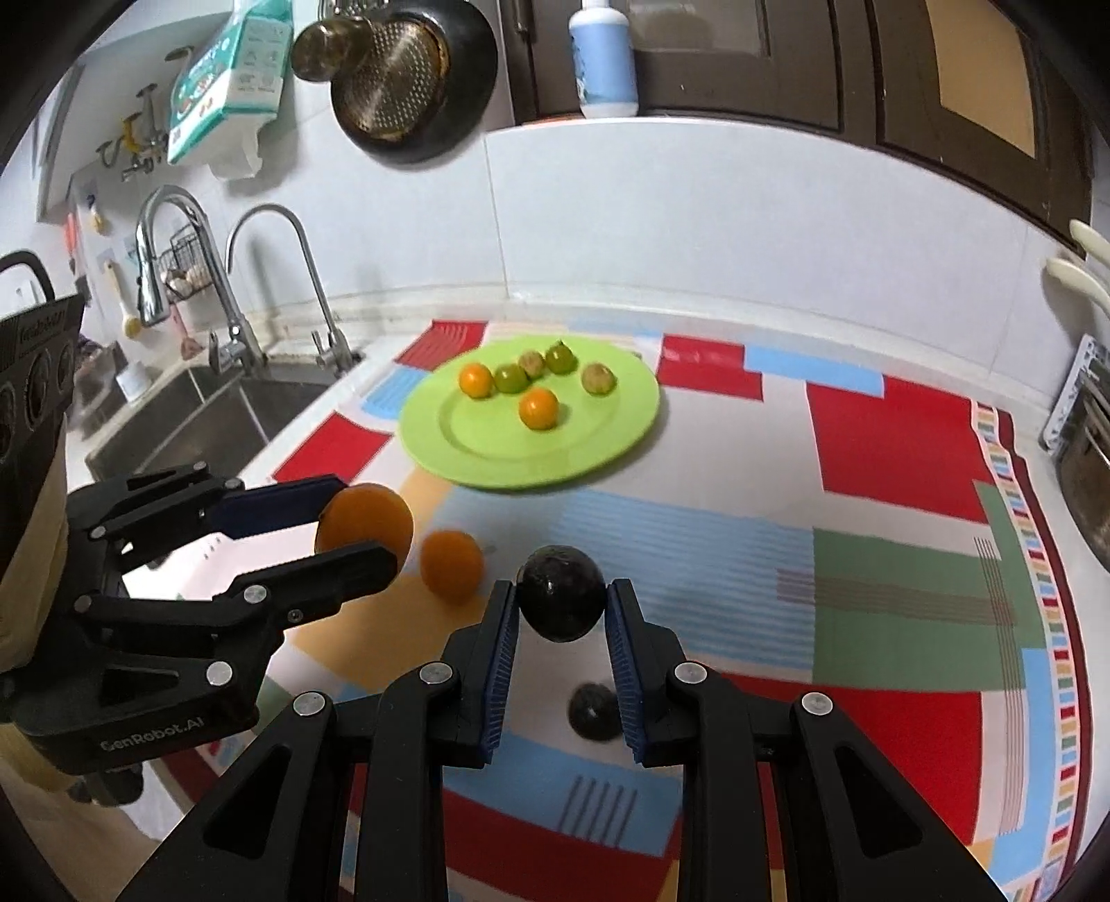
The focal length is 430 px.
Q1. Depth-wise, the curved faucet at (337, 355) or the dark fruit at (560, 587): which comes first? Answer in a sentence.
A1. The nearer to the camera, of the curved faucet at (337, 355) and the dark fruit at (560, 587), is the dark fruit.

